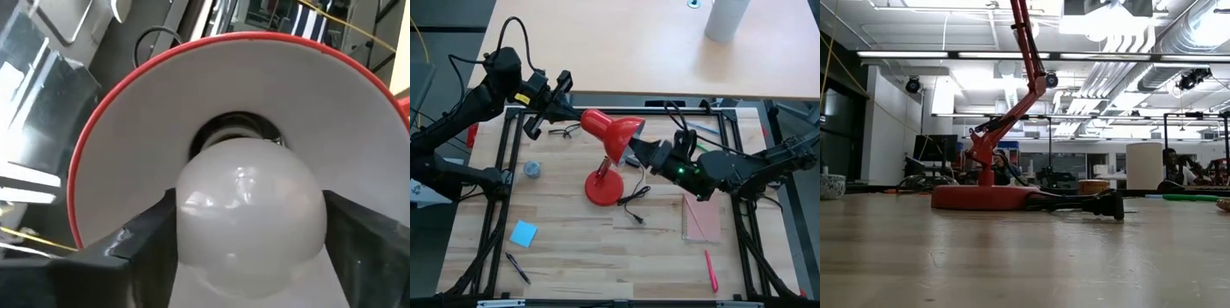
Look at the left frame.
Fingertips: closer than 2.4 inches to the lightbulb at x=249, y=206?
Yes

